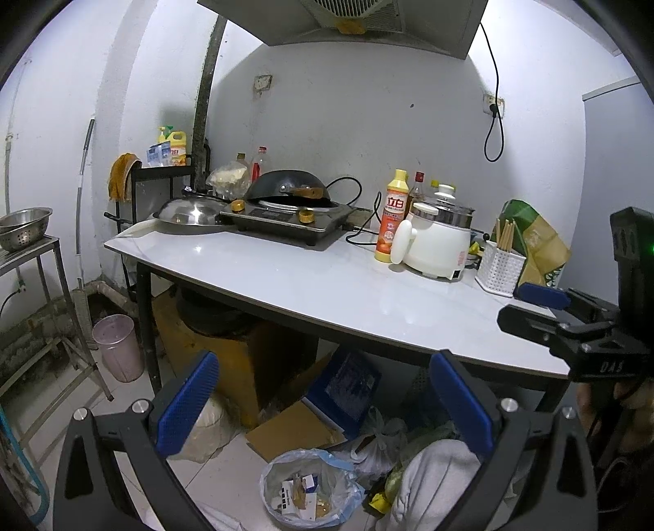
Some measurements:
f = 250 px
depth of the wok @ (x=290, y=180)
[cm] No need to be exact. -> The depth is 75 cm.
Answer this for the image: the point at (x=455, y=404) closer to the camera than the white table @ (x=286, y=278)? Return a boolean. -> true
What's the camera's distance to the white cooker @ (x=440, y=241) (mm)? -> 519 mm or so.
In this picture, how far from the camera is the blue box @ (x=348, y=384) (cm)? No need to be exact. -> Depth: 64 cm.
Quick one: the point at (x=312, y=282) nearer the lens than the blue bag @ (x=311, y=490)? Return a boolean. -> true
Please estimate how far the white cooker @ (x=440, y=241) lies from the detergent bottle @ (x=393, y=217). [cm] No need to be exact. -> About 13 cm, straight-line.
